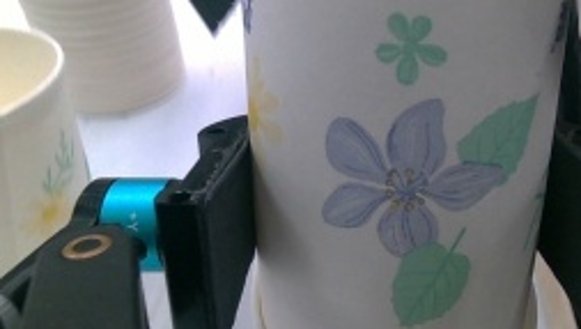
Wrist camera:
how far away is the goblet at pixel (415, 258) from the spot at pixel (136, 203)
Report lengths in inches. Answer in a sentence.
No goblet in view, so I can't say.
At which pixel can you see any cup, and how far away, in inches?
(403, 134), 2.6 in
